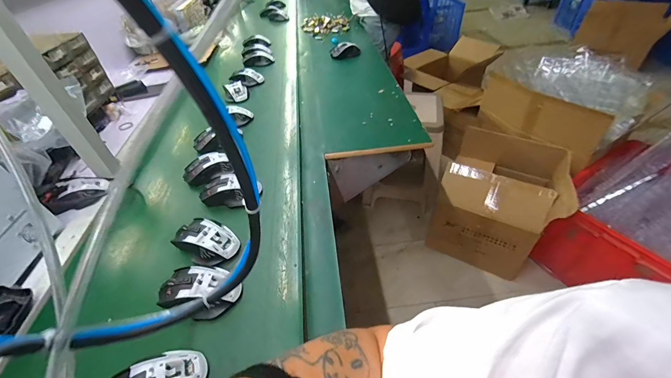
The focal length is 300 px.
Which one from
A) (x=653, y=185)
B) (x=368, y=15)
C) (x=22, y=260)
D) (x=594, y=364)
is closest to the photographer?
(x=594, y=364)

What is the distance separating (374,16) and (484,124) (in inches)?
27.93

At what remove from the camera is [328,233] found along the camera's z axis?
517 millimetres

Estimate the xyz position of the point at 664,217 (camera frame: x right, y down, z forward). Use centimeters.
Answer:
(105.5, 9.1, 97.5)

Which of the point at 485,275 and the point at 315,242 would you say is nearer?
the point at 315,242

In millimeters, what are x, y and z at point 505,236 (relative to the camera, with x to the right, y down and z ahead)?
(615, 170, 1096)

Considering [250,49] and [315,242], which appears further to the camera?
[250,49]

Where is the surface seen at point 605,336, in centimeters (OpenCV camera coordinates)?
(12.7, 6.9, 14.2)

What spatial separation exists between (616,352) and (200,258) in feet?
1.607

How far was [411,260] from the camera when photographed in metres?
1.297

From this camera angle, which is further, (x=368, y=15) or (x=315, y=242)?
(x=368, y=15)

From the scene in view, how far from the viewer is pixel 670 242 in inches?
36.95

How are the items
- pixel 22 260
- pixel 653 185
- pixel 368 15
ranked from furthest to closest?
pixel 368 15 → pixel 653 185 → pixel 22 260

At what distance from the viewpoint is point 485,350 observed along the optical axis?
22.7 centimetres

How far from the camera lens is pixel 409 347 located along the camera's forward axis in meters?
0.252

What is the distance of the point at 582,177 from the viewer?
4.105ft

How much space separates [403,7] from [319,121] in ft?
7.058

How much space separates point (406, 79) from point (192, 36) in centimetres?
126.5

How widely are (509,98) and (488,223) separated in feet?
1.803

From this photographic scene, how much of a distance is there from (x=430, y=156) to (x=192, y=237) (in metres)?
1.055

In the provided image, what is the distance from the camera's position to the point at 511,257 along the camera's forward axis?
115.5 centimetres

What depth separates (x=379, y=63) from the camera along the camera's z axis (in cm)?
103.0

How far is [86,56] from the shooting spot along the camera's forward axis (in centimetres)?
78.0
